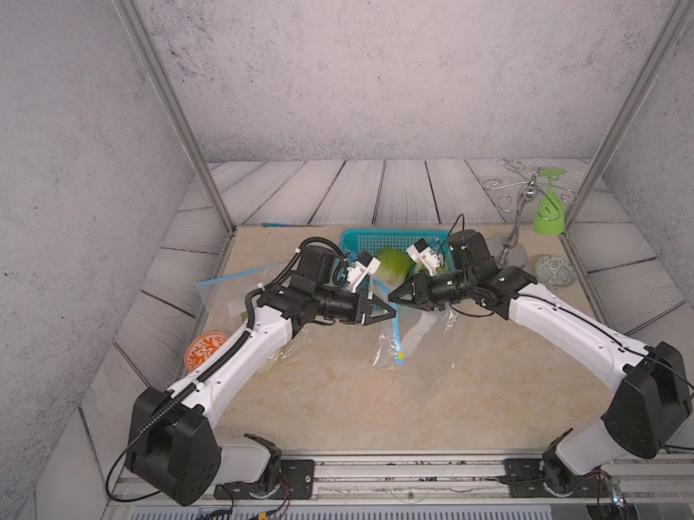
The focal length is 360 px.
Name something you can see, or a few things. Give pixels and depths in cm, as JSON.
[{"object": "silver metal cup rack", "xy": [521, 180], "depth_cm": 93.1}, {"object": "green plastic goblet", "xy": [550, 215], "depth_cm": 86.7}, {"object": "aluminium front rail", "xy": [365, 476], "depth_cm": 76.0}]
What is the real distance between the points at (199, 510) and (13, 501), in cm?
30.2
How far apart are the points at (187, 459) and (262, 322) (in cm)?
19.0
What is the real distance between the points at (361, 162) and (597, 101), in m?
0.661
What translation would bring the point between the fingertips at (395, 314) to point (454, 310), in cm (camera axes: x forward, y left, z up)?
-5.0, -11.1, 1.5
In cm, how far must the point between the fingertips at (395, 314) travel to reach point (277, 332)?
27.0
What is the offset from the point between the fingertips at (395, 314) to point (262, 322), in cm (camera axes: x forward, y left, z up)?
-19.5, 20.8, 2.1
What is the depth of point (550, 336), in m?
0.531
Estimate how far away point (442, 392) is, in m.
0.868
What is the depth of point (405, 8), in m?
0.790
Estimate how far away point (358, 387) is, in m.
0.882
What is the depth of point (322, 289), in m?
0.664
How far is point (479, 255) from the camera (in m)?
0.625
